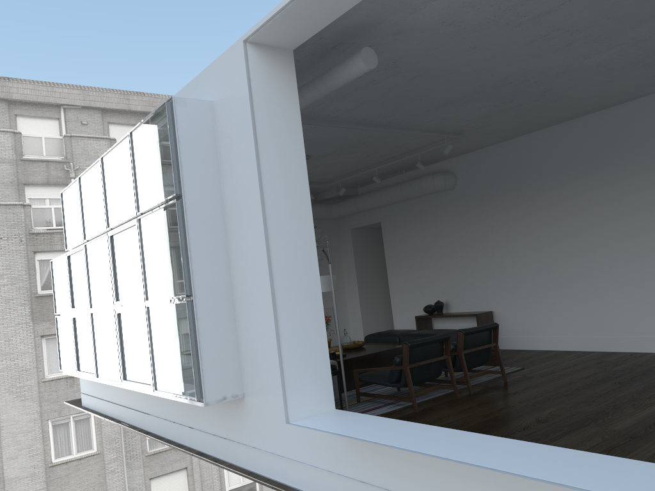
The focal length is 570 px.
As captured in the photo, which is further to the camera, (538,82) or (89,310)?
(89,310)

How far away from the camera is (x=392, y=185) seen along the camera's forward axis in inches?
405

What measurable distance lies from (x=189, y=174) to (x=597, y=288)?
19.5ft

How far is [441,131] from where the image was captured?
7.68m

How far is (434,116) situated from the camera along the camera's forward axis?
6.87m

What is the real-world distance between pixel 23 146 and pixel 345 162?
9388 millimetres

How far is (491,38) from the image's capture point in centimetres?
473

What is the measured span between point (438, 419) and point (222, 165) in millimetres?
2991

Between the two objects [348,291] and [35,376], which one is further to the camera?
[35,376]

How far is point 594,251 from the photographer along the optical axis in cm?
775

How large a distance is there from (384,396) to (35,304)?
10921 mm

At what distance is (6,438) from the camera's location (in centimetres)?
1302

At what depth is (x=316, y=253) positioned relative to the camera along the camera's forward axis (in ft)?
11.6

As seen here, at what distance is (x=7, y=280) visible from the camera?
13444 millimetres

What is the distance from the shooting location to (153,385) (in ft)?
16.1

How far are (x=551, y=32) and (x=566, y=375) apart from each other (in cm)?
379

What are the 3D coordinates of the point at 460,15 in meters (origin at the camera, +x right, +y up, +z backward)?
(0.99, 1.71, -4.23)

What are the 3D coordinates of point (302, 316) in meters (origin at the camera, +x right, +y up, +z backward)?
(-0.15, -0.43, -3.42)

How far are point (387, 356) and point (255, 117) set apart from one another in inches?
189

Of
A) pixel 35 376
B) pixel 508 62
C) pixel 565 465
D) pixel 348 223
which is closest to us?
pixel 565 465

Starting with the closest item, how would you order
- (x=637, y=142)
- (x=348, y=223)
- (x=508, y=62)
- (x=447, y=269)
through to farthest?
1. (x=508, y=62)
2. (x=637, y=142)
3. (x=447, y=269)
4. (x=348, y=223)

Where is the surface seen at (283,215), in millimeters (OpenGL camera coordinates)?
(-269, 184, -3432)

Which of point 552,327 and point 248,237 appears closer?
point 248,237
